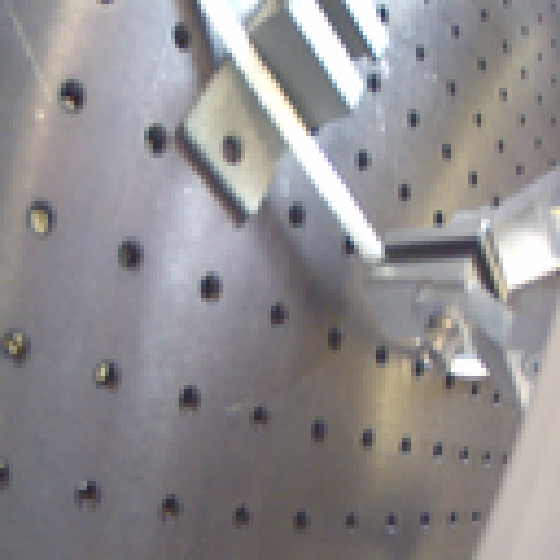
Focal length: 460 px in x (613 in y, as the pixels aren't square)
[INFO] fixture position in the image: column 264, row 120
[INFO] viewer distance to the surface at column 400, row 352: 181 millimeters
